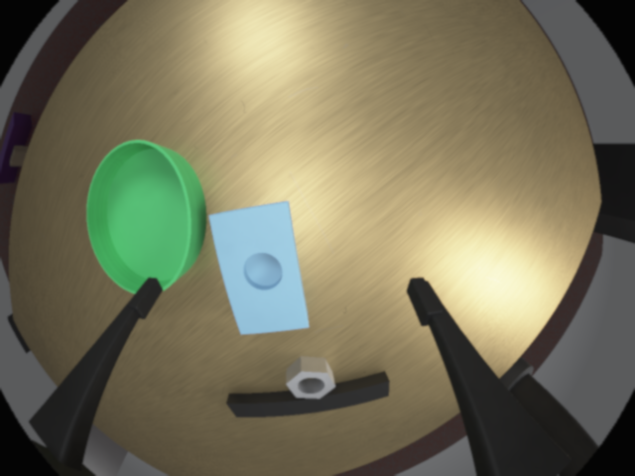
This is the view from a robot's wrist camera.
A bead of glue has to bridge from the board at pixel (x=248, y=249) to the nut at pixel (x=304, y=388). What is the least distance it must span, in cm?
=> 3.8
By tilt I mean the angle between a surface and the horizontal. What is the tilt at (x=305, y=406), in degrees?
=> 0
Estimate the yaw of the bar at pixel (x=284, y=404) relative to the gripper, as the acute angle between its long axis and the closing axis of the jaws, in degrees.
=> 9
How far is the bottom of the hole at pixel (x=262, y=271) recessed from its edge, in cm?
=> 0.6
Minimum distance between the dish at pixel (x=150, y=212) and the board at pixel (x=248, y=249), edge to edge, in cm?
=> 0.9
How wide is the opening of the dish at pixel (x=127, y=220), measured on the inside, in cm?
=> 9.3
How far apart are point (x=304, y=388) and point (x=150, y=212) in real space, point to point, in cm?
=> 17.0
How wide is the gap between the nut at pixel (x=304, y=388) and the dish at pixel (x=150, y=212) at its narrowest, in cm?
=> 10.1
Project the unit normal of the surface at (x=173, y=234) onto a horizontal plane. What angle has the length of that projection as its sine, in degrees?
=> 0
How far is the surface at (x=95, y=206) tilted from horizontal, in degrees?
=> 89
